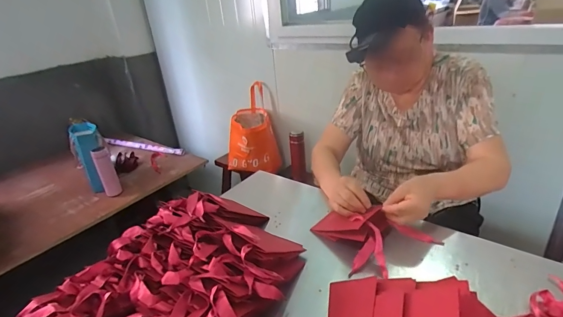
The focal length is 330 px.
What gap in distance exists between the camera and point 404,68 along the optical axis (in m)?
0.840

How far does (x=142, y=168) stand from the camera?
69.30 inches

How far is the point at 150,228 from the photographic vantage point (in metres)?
0.663

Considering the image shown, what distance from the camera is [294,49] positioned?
151.5 centimetres

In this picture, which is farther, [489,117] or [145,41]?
[145,41]

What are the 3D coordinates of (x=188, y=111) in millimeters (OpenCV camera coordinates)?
(-598, -303, 2163)

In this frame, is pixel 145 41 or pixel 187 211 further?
pixel 145 41

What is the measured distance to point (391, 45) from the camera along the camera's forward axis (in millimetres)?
789

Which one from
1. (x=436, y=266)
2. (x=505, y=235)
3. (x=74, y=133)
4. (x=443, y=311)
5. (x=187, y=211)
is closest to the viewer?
(x=443, y=311)

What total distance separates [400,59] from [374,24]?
0.127m

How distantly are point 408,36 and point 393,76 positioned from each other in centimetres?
10.7

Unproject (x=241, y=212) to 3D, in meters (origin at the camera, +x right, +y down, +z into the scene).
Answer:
(-0.088, 0.120, 0.741)

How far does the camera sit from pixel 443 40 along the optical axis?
1.095 metres

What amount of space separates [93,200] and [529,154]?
1.694 metres

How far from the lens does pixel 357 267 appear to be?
637 millimetres

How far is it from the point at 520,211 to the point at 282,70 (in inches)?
43.83

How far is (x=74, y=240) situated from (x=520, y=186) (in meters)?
1.652

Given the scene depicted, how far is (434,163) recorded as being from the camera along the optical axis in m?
0.947

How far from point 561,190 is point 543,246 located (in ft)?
0.688

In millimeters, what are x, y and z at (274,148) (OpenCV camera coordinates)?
(-33, -48, 1584)

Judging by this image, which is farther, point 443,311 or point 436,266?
point 436,266

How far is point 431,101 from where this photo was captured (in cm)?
93.2

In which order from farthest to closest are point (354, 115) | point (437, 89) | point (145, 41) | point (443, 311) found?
point (145, 41), point (354, 115), point (437, 89), point (443, 311)
